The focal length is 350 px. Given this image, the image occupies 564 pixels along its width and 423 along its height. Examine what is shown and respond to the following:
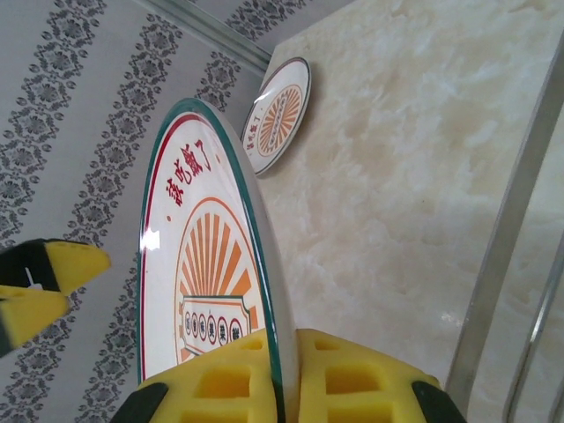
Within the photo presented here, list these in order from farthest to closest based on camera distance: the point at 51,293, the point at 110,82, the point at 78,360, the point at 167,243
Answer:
the point at 78,360
the point at 110,82
the point at 51,293
the point at 167,243

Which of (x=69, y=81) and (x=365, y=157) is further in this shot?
(x=69, y=81)

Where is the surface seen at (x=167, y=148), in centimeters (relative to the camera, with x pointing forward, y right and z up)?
(17.5, -5.8, 3.4)

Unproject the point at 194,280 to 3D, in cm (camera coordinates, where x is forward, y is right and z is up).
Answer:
(17.9, -4.5, -3.4)

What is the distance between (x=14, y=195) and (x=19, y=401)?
0.388m

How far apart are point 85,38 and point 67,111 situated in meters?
0.133

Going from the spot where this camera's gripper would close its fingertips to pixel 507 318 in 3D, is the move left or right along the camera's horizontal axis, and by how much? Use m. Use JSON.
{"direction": "right", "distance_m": 0.137}

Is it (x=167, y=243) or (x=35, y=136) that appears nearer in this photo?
(x=167, y=243)

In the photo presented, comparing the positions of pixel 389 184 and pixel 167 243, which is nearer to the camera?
pixel 167 243

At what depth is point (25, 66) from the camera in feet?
1.879

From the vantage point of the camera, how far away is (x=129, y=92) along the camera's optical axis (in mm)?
653

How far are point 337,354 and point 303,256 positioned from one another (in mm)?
331

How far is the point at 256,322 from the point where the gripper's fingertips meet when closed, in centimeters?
2.9

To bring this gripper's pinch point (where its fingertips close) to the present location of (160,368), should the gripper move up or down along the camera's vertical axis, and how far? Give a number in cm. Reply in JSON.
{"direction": "down", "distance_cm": 5.9}

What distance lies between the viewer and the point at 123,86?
25.50 inches

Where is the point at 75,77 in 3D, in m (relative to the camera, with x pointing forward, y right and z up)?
(0.609, -0.367, 0.244)

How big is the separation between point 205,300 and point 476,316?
0.577ft

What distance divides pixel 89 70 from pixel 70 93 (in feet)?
0.181

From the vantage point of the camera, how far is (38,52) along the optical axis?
57.8cm

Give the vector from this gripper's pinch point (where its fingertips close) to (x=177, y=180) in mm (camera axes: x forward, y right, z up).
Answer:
(90, -56, 54)

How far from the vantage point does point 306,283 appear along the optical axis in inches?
15.12

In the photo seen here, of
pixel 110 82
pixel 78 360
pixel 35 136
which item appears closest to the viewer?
pixel 35 136

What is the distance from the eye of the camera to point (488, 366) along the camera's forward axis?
0.688 ft

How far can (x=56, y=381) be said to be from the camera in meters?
0.668

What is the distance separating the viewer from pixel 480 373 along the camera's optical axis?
212mm

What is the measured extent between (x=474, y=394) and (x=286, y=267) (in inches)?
9.69

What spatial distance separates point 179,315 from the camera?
0.200m
